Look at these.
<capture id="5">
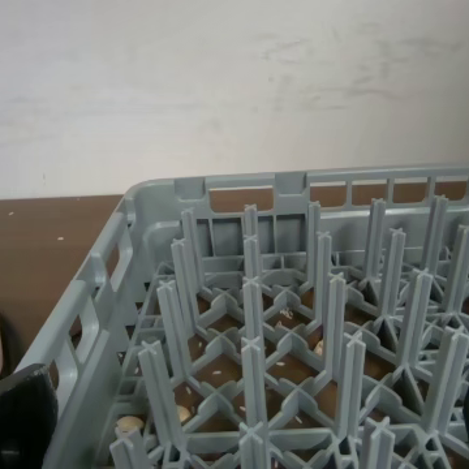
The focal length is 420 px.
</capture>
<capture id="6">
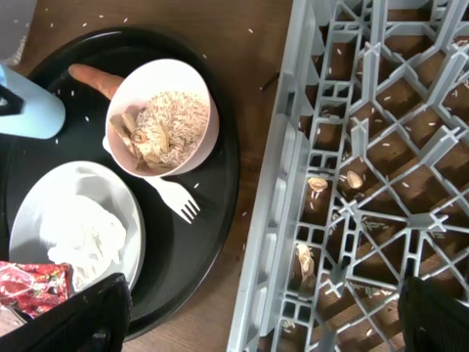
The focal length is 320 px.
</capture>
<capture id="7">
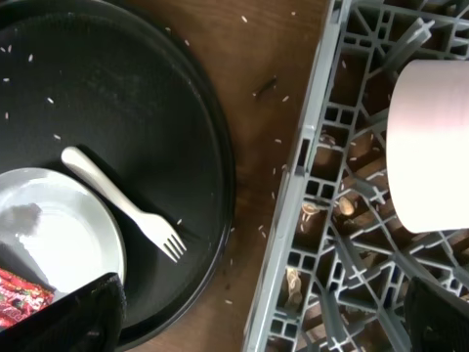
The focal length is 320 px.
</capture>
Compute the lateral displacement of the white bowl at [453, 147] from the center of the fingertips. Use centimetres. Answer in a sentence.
To be in line with the white bowl at [453, 147], the fingertips should slide 10.4 centimeters right.
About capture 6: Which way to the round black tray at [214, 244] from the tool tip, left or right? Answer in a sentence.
Relative to my fingers, the round black tray at [214, 244] is on my left.
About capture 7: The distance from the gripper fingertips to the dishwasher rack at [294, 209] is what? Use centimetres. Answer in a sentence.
From the end effector fingertips to the dishwasher rack at [294, 209] it is 11.4 centimeters.
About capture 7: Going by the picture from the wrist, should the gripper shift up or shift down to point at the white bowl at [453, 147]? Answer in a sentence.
Pointing the TCP at the white bowl at [453, 147] means moving it in the image up.
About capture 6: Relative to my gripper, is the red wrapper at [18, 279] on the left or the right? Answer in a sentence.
Aligning the TCP with the red wrapper at [18, 279] requires a shift to the left.
